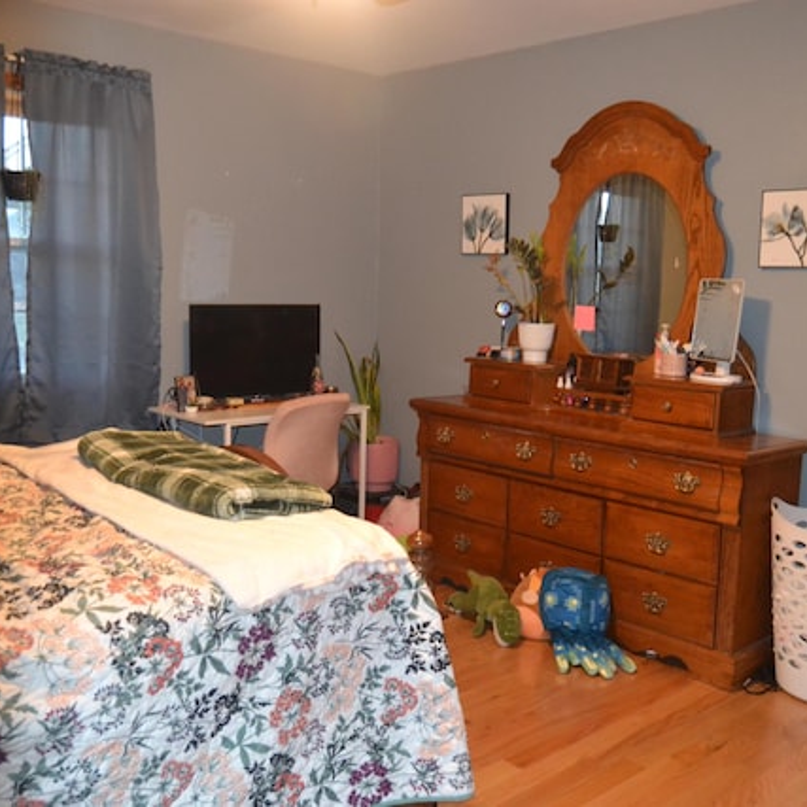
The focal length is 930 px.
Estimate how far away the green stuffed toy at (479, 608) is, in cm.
341.6
